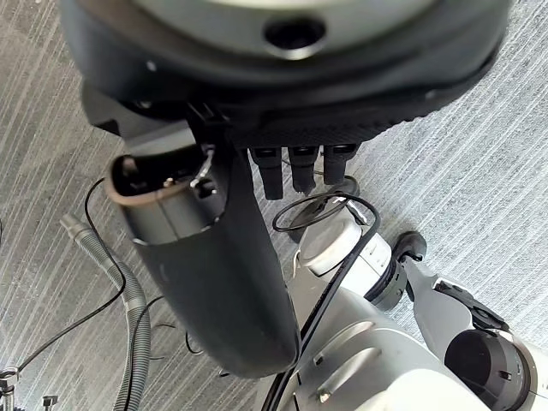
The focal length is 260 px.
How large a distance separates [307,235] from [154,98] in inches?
14.37

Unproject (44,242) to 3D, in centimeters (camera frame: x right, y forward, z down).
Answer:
(-71.5, 80.8, 9.0)

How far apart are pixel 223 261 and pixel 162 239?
0.016 metres

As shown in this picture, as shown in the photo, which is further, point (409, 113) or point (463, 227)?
point (463, 227)

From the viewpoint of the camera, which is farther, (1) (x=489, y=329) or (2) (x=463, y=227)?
(2) (x=463, y=227)

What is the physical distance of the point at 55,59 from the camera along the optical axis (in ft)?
2.318

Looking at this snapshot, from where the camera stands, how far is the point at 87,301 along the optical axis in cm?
82.0

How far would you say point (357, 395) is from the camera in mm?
128

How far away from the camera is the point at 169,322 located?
2.578 feet

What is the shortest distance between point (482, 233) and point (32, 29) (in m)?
1.298

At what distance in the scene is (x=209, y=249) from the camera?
0.218ft

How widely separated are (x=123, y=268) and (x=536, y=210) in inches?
41.52

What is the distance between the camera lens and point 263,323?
86 millimetres

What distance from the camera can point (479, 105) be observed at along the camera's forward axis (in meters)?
0.573

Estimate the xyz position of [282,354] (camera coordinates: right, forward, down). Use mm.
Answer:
(4, 97, 53)

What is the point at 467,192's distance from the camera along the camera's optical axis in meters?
0.605

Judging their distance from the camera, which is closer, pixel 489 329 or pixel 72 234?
pixel 489 329

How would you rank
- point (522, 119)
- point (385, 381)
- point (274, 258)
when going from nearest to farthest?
point (274, 258), point (385, 381), point (522, 119)

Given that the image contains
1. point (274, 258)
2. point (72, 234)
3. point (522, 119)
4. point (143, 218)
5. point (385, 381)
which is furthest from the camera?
point (72, 234)

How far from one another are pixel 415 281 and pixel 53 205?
996mm

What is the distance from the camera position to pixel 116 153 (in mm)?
723

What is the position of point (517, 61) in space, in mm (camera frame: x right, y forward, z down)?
(531, 548, -331)

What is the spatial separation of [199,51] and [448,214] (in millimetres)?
721
